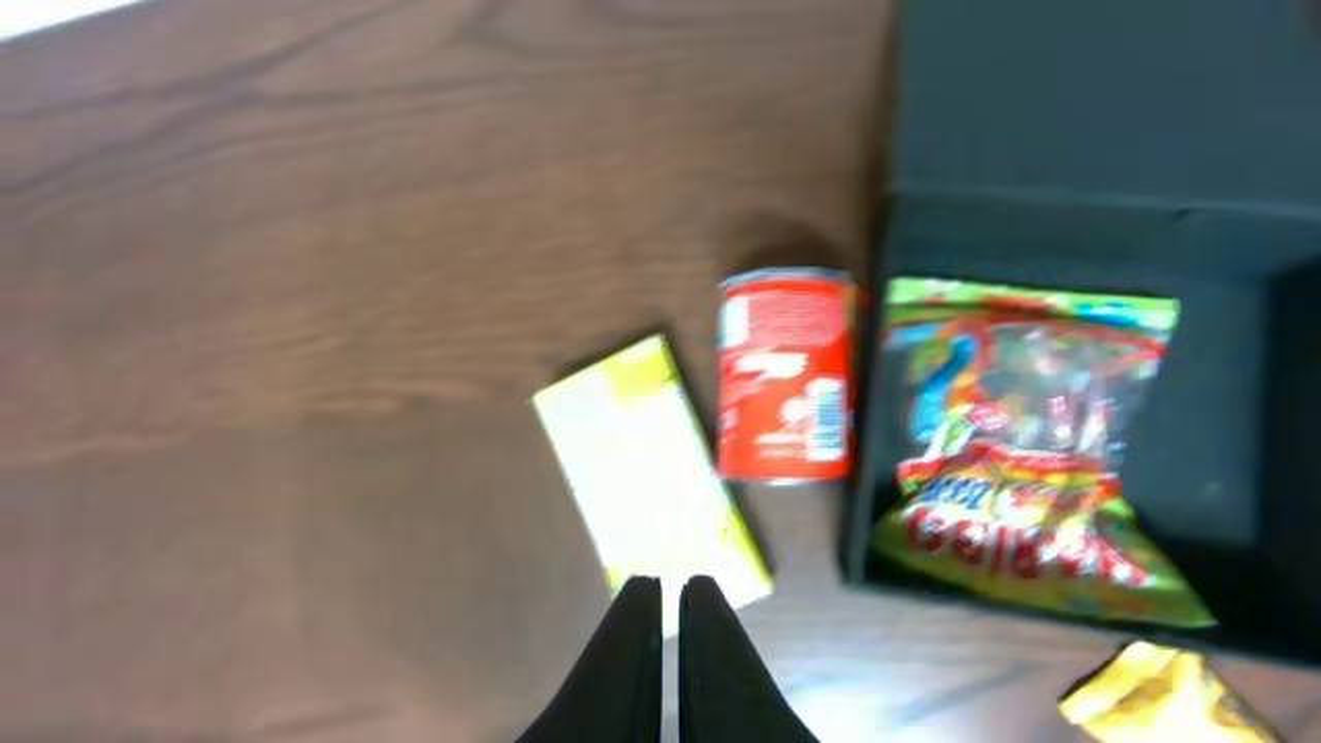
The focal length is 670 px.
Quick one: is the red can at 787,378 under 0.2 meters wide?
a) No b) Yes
b
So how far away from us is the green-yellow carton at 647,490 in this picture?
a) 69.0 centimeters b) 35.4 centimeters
b
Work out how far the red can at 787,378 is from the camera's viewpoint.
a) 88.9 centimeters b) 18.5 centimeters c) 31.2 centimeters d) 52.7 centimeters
c
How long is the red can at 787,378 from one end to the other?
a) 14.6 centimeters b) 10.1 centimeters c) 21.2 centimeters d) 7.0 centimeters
b
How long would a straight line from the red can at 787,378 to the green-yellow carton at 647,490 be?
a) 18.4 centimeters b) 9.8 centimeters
b
